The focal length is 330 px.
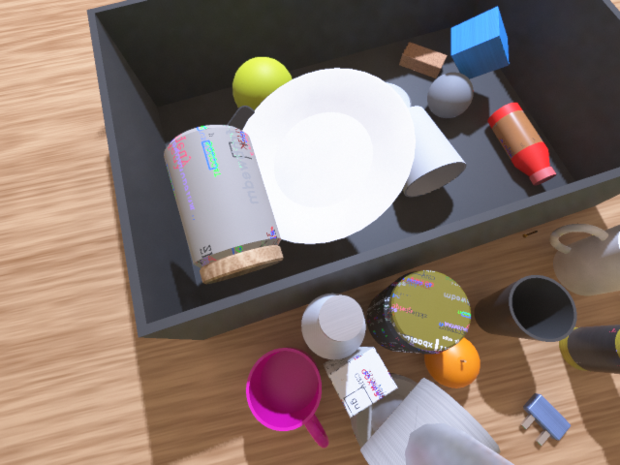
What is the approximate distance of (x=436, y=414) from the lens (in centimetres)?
25.4

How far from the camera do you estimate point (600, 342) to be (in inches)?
14.52

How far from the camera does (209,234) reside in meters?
0.274

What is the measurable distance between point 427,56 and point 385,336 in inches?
18.45

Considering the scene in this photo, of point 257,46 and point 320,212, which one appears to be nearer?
point 320,212

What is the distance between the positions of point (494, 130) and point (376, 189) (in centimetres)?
31.1

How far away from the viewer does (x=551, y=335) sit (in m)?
0.348

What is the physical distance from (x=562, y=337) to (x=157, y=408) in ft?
1.535

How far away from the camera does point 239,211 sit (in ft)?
0.914

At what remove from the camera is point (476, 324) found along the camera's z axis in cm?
44.0

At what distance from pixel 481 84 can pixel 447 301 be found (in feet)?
1.439

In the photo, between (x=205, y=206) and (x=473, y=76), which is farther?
(x=473, y=76)

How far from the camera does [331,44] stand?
554 millimetres

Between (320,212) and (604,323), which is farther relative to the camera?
(604,323)

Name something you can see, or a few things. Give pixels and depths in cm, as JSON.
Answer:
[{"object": "bottle", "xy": [522, 142], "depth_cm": 47.9}, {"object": "cup", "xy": [531, 308], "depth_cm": 40.1}, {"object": "ball", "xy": [449, 95], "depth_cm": 48.7}, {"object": "charger", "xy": [544, 418], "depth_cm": 39.1}]

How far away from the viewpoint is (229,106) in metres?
0.556

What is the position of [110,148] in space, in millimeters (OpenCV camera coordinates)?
(-203, -86, 337)

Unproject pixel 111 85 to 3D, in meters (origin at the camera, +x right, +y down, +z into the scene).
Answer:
(-0.227, -0.168, 0.378)
